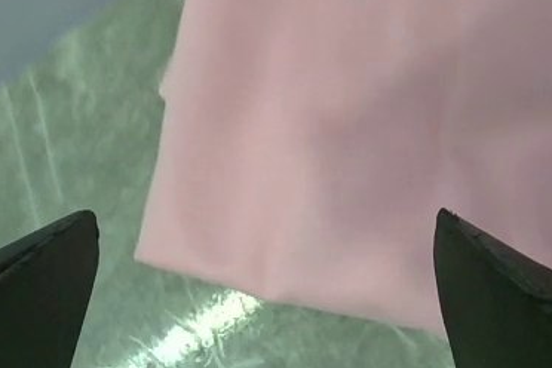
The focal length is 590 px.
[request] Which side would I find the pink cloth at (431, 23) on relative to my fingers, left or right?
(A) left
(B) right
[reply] (B)
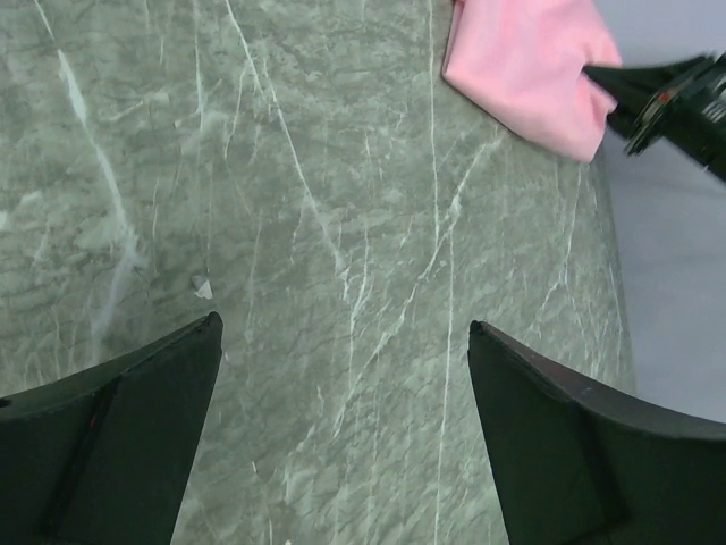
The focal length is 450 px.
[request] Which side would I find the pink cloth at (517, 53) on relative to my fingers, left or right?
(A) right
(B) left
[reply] (A)
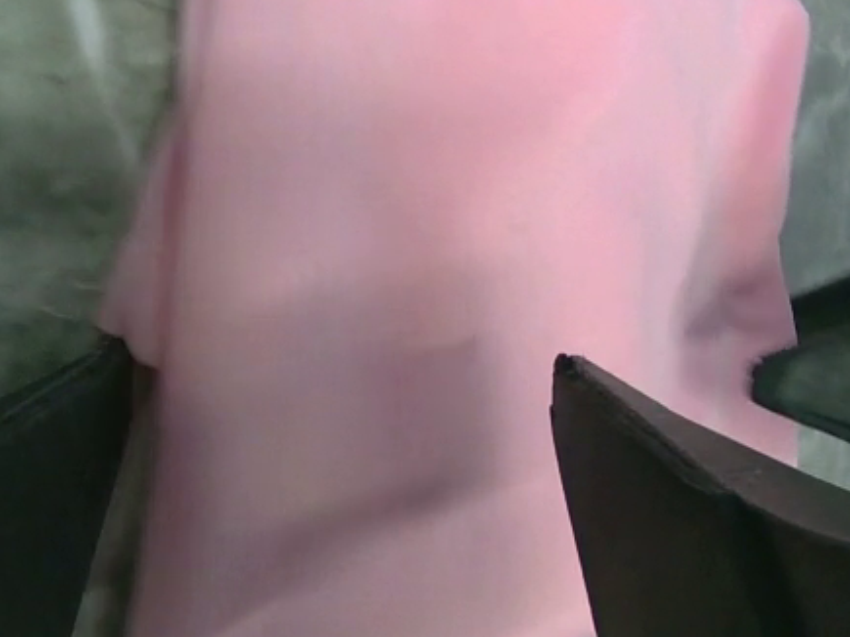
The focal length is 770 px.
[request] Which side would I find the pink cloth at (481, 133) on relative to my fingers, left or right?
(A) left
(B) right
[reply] (B)
